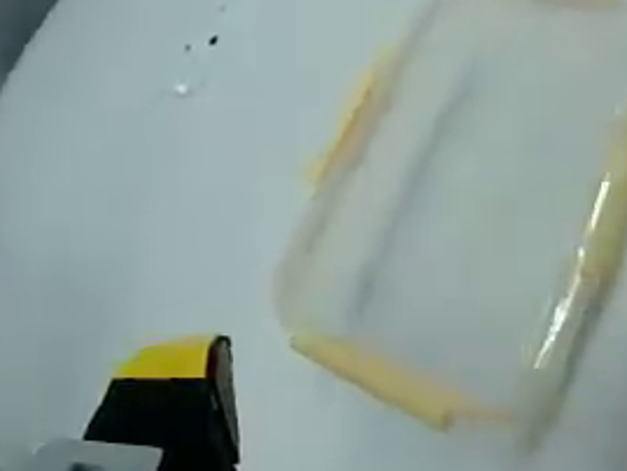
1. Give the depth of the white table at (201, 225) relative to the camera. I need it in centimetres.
Roughly 33.5cm.
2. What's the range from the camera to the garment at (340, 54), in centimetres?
No garment in view, so I can't say.
